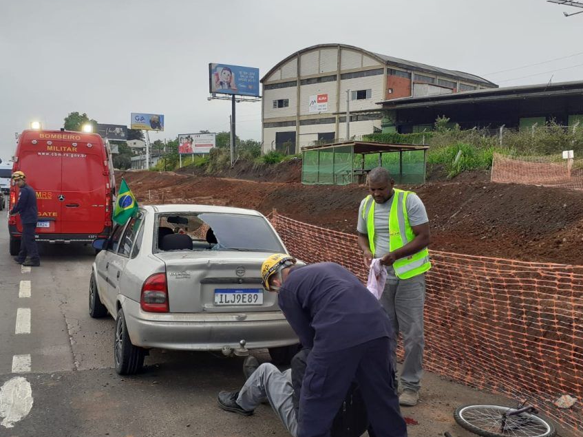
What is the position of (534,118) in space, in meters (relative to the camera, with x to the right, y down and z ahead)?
(16.84, -6.98, 42.32)

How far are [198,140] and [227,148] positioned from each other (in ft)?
36.1

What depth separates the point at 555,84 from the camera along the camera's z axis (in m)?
38.4

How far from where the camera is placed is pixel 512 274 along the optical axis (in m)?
8.14

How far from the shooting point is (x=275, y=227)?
32.4ft

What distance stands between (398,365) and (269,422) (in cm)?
189

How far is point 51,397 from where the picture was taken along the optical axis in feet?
14.8

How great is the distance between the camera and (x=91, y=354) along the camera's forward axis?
5.66 m

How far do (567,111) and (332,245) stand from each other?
3750cm

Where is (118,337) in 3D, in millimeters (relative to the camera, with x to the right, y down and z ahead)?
(-1542, 1059, 5198)

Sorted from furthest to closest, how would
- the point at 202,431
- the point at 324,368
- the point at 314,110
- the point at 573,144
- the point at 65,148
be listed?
the point at 314,110 > the point at 573,144 > the point at 65,148 > the point at 202,431 > the point at 324,368

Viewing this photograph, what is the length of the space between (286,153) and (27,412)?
42581mm

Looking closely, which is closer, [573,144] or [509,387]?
[509,387]

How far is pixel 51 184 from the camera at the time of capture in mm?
11403

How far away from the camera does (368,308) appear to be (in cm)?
324

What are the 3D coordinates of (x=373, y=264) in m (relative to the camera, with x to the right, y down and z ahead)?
(0.63, 0.36, 4.65)

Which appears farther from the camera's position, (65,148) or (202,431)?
(65,148)

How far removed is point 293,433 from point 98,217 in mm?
9091

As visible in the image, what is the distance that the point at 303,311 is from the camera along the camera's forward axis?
338 centimetres

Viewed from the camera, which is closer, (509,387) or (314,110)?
(509,387)

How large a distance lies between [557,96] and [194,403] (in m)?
41.5

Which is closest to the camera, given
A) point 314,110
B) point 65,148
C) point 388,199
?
point 388,199

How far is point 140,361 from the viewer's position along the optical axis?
5007 mm
